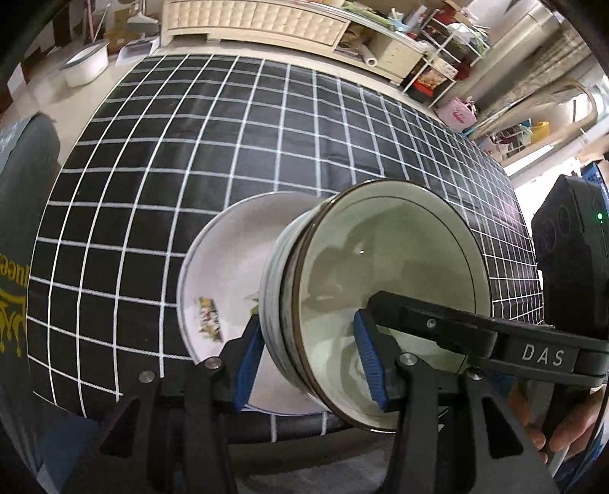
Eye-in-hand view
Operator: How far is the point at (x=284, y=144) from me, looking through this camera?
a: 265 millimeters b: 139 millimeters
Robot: a
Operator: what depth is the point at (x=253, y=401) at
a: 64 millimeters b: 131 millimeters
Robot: b
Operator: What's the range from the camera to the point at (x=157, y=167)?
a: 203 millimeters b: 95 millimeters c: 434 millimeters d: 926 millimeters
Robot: a
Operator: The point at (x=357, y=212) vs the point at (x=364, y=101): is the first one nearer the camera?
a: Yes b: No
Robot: a
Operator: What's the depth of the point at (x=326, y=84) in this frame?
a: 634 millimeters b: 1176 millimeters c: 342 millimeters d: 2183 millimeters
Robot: c
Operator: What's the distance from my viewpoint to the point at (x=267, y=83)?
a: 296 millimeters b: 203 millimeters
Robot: a
